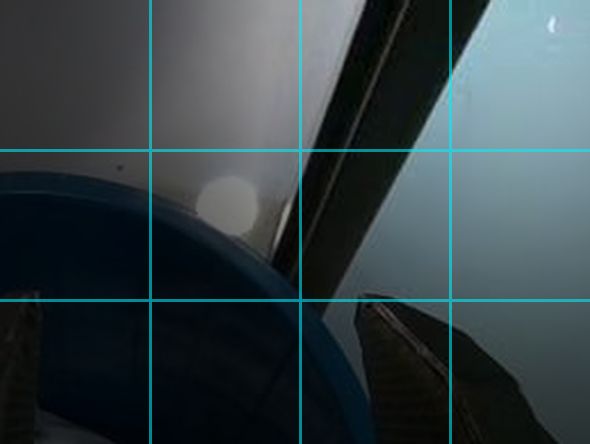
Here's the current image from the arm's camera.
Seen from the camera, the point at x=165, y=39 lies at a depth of 80.9 centimetres.
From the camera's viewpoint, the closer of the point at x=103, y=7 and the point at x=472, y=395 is the point at x=472, y=395.
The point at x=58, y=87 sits 77.2 centimetres from the camera.
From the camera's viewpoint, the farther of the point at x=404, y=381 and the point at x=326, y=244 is the point at x=326, y=244.
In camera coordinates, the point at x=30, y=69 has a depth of 77.5 centimetres.
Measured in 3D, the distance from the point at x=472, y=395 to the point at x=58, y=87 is 72.8 centimetres.
